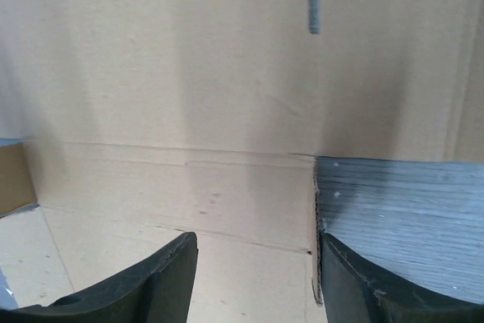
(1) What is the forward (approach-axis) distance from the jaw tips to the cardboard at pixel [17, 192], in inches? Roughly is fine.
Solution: 4 inches
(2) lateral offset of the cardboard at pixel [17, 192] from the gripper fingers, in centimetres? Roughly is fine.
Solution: 21 centimetres left
